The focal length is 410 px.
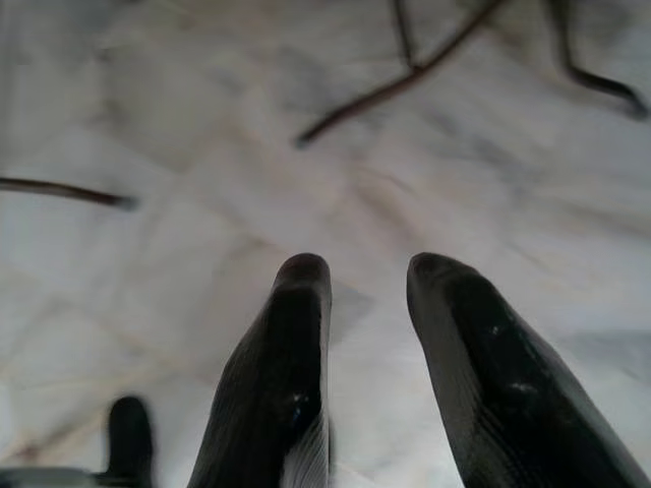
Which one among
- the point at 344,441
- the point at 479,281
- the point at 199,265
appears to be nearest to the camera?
the point at 479,281

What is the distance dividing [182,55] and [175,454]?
739 mm

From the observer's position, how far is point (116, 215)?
778 mm

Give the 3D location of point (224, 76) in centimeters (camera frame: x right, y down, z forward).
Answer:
(-20.5, -33.2, 82.2)

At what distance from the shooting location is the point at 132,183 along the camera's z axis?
2.585ft

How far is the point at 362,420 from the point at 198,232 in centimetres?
43.9

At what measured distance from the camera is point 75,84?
0.827 metres

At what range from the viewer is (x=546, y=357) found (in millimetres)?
65

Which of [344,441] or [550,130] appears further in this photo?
[550,130]

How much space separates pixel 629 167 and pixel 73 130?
108.5cm

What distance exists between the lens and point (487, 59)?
82.6 cm

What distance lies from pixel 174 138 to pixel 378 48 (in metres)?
0.445

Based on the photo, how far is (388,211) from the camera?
76.0cm

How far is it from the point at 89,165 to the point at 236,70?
34.3 cm

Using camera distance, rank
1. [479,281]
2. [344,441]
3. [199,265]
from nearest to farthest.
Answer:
[479,281], [344,441], [199,265]

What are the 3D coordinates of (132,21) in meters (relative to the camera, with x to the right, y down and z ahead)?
(-0.408, -0.465, 0.860)

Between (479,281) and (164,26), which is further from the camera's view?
(164,26)

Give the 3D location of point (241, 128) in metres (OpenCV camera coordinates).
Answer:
(-0.165, -0.221, 0.801)

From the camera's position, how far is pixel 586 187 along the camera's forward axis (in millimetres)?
782

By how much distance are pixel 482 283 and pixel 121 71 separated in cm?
94.6

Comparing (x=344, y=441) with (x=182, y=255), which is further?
(x=182, y=255)

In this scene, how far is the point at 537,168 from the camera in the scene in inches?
30.94

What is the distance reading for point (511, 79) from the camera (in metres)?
0.817
